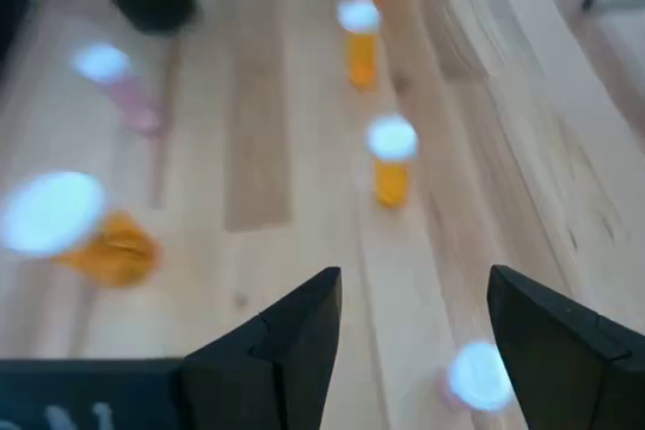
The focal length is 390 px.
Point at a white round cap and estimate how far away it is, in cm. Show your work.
Pixel: (392, 136)
Edges: (367, 137), (417, 137)
Size in the image = 417 - 367 = 50 px
Actual size ≈ 2.8 cm
Depth = focal length × actual size / size in the image = 390 × 2.8 / 50 = 21.8 cm
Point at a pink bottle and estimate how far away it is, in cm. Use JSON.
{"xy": [103, 63], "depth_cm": 24.7}
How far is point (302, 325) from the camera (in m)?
0.070
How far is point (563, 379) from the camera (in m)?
0.070
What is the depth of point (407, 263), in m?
0.246
